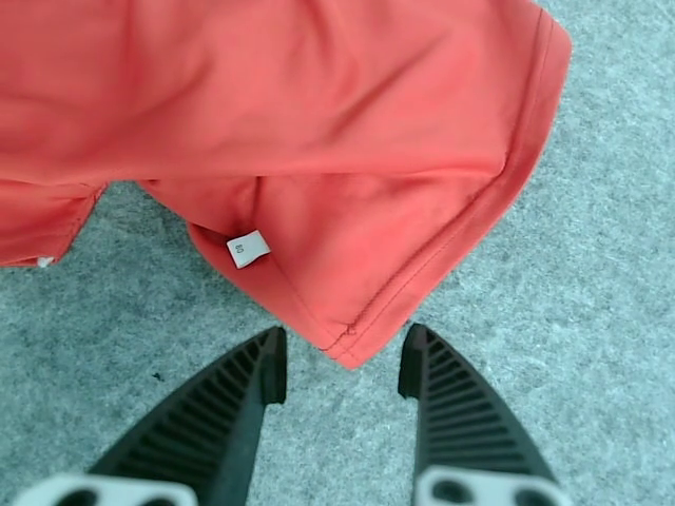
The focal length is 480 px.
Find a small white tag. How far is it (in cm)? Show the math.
Position in the image: (248, 248)
Edges: (231, 256), (264, 240)
Apparent size = sqrt((264 - 231)**2 + (256 - 240)**2) = 37 px
Physical size ~ 1.5 cm
Depth = focal length * physical size / apparent size = 480 * 1.5 / 37 = 19.5 cm
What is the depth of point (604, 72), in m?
0.280
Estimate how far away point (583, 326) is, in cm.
23.0
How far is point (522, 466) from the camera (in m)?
0.080
